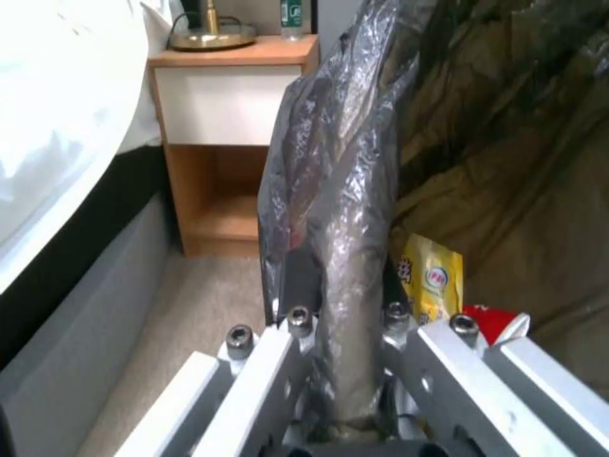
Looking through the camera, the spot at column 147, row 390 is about 61.8 centimeters away.
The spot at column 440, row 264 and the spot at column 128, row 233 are 62.6 centimeters apart.
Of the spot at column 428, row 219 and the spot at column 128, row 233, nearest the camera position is the spot at column 428, row 219.
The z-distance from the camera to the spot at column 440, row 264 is 24.4 centimeters.
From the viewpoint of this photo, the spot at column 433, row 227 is 26.8 centimeters away.
